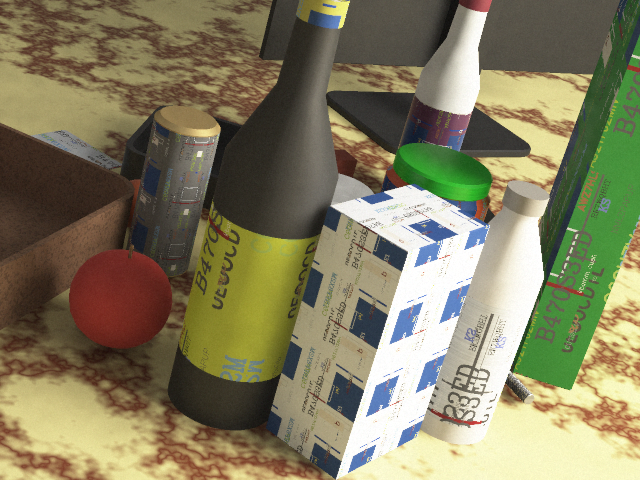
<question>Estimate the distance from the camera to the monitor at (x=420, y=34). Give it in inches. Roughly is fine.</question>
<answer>About 57 in.</answer>
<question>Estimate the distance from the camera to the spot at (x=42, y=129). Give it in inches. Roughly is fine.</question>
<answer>About 49 in.</answer>
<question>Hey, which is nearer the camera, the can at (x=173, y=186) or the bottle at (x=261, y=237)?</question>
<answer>The bottle.</answer>
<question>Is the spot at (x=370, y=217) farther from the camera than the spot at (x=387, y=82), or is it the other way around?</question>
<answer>The spot at (x=387, y=82).</answer>
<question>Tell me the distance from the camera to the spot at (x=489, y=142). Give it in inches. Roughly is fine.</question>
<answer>About 60 in.</answer>
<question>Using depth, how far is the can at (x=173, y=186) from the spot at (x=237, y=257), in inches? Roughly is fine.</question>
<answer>About 8 in.</answer>
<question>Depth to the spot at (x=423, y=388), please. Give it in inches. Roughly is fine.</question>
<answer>About 35 in.</answer>
